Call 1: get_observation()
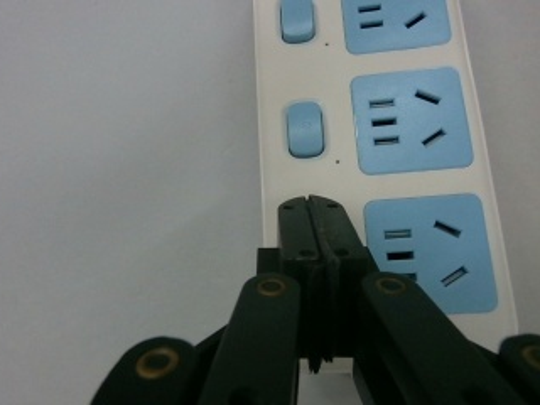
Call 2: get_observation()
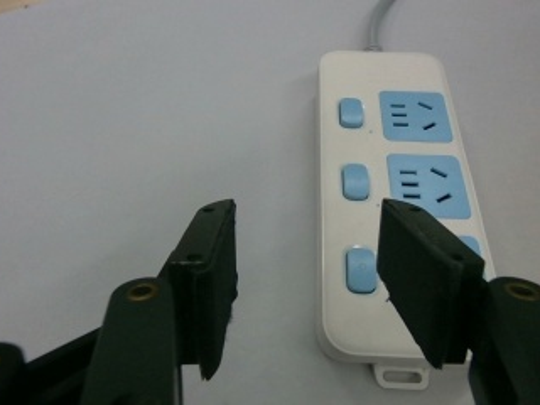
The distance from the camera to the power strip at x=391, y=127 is 18 centimetres.
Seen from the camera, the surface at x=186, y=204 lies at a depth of 20 centimetres.
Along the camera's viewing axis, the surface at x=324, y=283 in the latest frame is 15 centimetres out.
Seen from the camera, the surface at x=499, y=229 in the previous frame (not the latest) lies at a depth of 10 centimetres.
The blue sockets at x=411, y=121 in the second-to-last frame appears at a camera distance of 12 centimetres.
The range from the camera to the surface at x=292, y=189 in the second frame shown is 20 centimetres.
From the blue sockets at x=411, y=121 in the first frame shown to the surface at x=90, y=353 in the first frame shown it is 15 centimetres.
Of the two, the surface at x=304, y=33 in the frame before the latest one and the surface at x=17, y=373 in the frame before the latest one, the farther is the surface at x=17, y=373 in the frame before the latest one.
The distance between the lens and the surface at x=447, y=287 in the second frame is 7 centimetres.
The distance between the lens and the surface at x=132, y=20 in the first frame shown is 18 centimetres.
